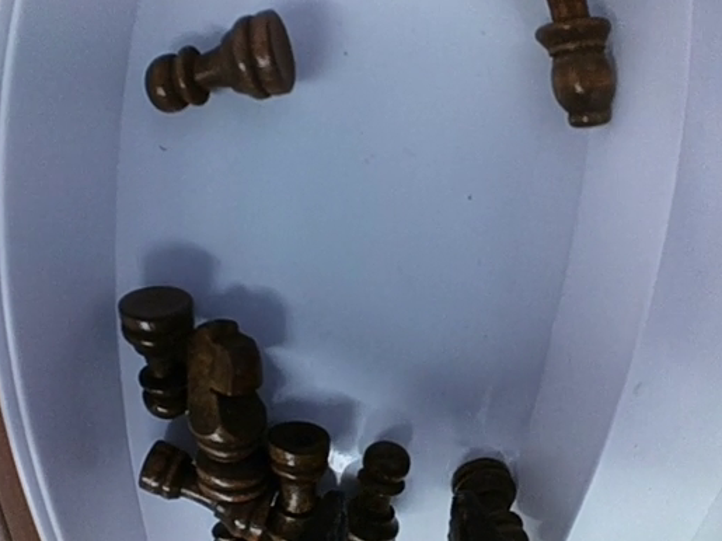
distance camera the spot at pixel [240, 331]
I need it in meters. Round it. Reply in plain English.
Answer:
0.10 m.
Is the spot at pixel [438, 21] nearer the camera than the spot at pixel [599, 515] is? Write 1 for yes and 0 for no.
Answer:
1
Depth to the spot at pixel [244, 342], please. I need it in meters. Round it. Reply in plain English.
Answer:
Maybe 0.09 m.
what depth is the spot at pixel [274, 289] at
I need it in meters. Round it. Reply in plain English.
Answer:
Its depth is about 0.10 m.
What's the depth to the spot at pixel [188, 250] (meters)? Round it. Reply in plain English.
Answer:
The camera is 0.10 m from the spot at pixel [188, 250].
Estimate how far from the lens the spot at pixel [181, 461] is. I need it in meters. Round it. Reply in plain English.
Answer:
The depth is 0.10 m.
